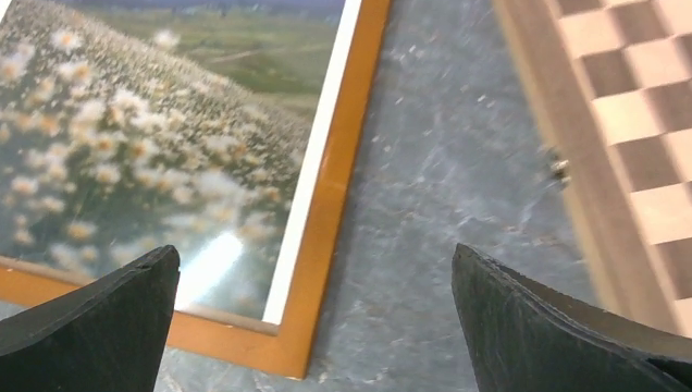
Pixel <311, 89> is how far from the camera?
31.8 centimetres
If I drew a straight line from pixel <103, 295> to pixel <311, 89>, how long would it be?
24.2 centimetres
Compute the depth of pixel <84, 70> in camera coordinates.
33.6 centimetres
